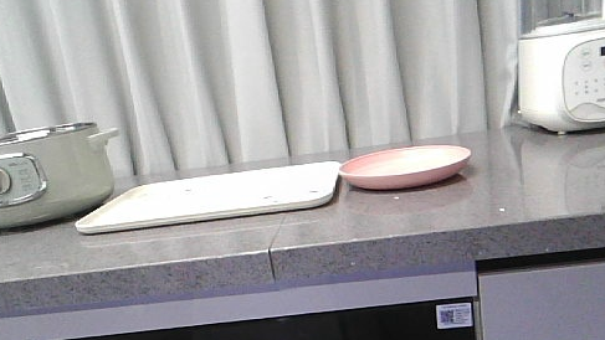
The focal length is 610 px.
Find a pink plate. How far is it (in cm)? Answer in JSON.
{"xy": [406, 161], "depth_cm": 99.6}
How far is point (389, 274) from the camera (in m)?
0.70
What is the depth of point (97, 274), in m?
0.72
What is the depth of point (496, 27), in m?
1.21
